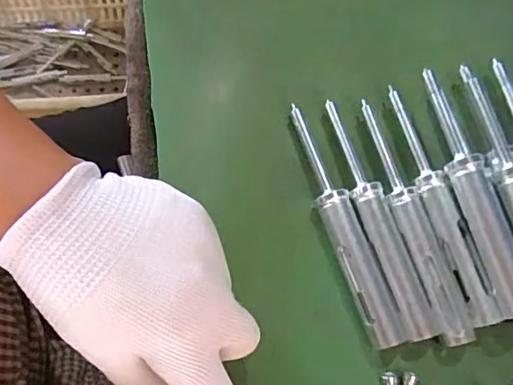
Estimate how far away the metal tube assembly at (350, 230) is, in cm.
28.0
